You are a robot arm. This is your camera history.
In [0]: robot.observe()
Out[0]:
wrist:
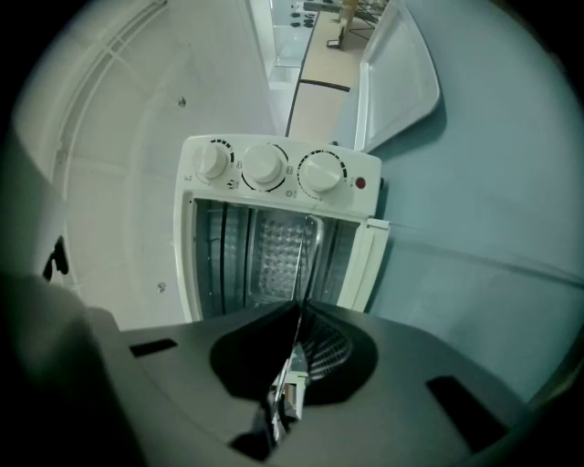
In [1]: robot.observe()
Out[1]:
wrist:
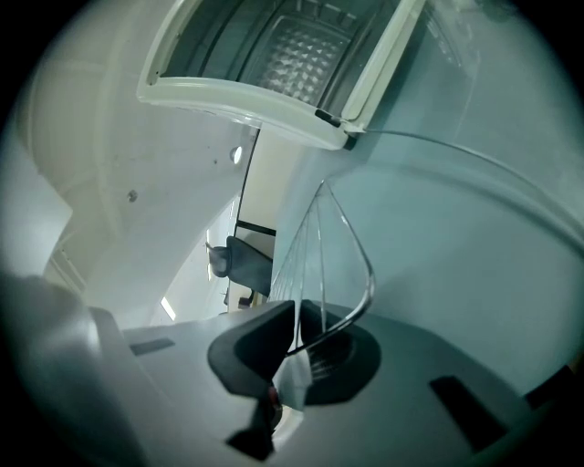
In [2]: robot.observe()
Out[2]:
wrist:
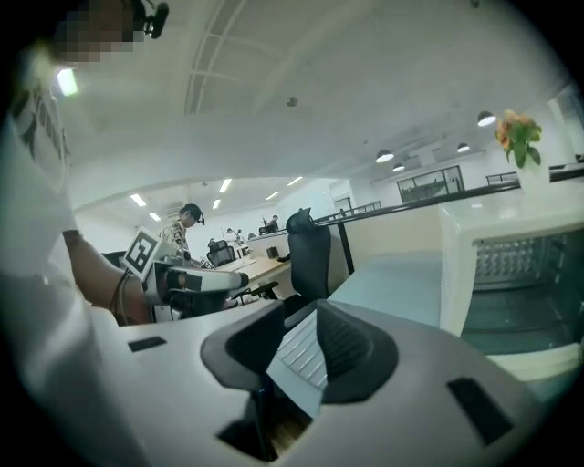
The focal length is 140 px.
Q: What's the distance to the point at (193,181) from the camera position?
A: 1.758 metres
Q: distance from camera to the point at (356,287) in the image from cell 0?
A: 0.146 metres
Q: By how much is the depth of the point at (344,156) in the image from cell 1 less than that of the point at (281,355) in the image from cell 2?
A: 0.122 metres
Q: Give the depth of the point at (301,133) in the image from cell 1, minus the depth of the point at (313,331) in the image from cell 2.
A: -0.238 metres
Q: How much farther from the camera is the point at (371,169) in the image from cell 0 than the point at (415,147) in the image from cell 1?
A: 0.070 metres
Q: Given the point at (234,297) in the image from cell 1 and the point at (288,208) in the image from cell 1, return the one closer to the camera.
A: the point at (288,208) in the image from cell 1
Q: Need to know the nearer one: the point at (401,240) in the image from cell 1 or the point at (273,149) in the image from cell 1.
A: the point at (401,240) in the image from cell 1
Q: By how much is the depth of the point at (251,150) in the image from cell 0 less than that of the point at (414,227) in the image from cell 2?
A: 0.458 metres
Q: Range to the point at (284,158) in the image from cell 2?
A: 2.777 metres
